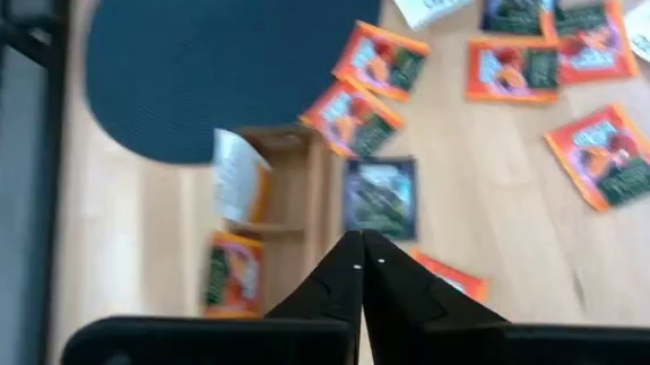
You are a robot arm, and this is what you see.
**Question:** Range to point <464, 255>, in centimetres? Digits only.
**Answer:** 30.4

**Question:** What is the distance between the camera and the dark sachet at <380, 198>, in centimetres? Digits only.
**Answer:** 32.6

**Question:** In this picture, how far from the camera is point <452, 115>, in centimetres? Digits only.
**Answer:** 34.0

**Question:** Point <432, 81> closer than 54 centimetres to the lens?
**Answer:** Yes

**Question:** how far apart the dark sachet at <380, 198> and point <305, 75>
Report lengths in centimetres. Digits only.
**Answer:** 15.3

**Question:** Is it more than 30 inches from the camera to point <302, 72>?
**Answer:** No

